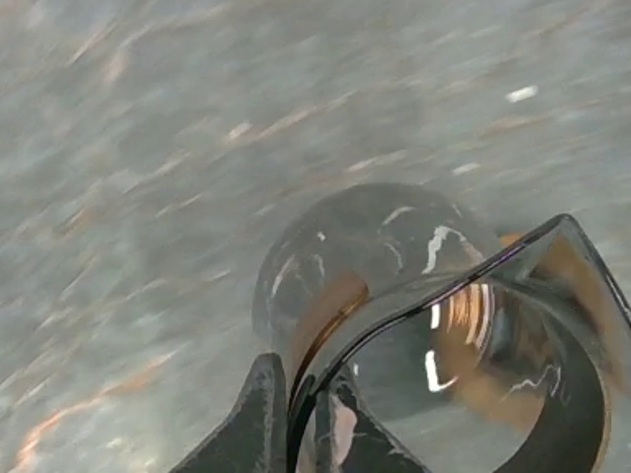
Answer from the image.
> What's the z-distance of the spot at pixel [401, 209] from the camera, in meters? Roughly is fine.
0.38 m
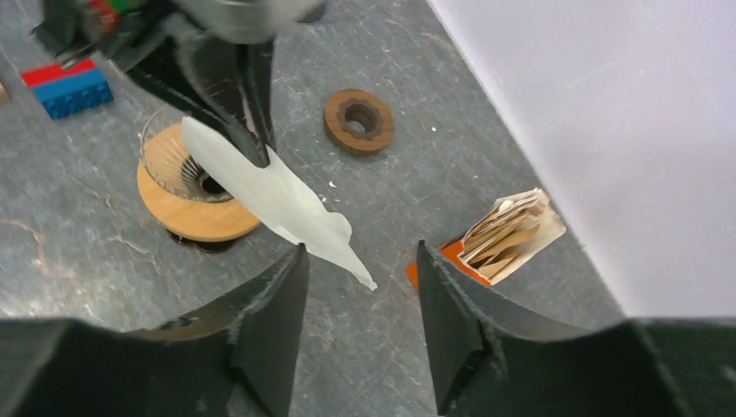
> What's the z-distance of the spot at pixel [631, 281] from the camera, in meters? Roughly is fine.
0.58 m
